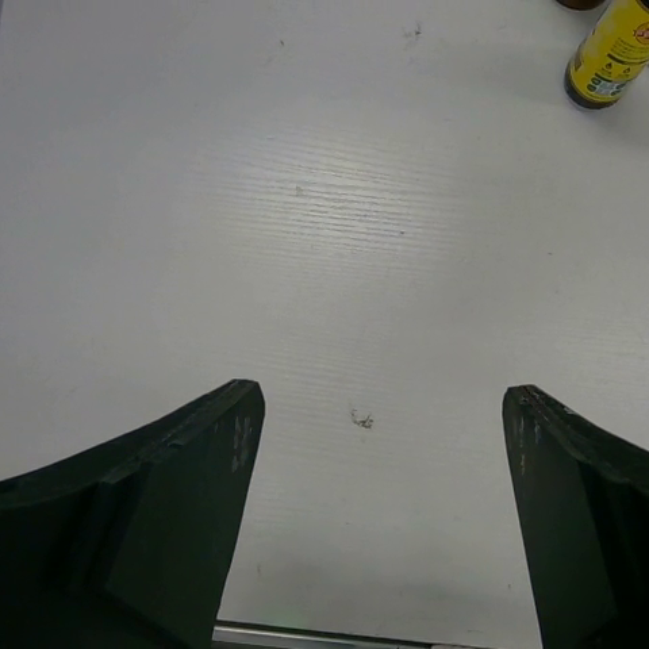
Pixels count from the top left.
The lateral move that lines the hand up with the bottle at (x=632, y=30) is 133 mm to the right.
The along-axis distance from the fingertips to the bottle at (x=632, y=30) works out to 231 mm.
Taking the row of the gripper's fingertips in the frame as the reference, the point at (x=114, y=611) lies below it.
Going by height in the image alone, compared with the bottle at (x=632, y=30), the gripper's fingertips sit lower.
